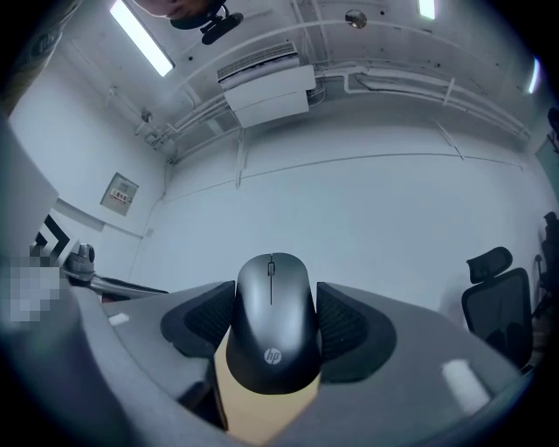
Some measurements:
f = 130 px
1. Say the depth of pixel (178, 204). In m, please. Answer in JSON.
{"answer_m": 1.61}
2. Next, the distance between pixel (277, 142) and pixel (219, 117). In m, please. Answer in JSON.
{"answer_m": 1.03}
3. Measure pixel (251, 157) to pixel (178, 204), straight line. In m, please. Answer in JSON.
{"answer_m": 1.22}
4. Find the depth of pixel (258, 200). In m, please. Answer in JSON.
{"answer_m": 1.16}
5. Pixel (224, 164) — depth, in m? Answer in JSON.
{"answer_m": 1.56}
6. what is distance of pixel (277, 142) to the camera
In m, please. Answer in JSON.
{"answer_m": 1.41}
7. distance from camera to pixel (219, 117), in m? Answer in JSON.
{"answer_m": 1.54}
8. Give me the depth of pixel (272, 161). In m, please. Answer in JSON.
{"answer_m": 1.31}
